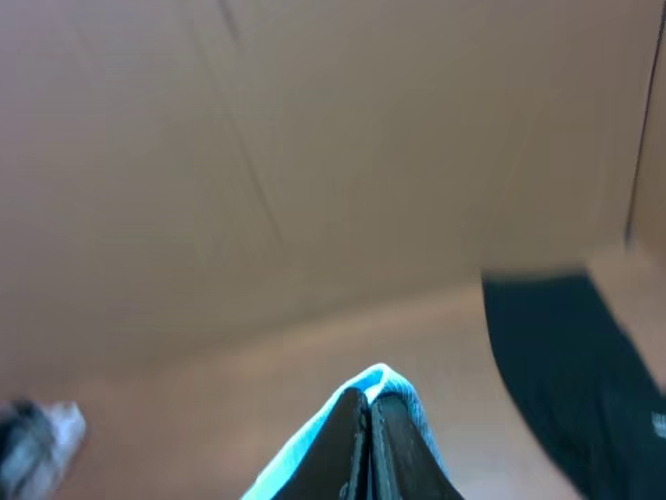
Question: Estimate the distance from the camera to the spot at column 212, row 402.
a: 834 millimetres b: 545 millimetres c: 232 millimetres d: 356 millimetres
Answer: a: 834 millimetres

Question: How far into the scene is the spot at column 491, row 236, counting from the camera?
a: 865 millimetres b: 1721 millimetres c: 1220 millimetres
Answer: a: 865 millimetres

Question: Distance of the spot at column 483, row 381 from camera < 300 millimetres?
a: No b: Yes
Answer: a: No

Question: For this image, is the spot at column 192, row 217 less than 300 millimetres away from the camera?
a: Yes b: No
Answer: b: No

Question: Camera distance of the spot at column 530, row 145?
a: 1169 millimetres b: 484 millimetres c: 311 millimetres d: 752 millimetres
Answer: d: 752 millimetres

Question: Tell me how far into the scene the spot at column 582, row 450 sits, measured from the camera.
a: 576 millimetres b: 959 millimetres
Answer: a: 576 millimetres

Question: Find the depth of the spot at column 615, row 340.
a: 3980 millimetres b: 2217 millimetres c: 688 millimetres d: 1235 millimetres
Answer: c: 688 millimetres

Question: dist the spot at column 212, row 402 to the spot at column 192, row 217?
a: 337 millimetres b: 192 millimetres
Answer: a: 337 millimetres

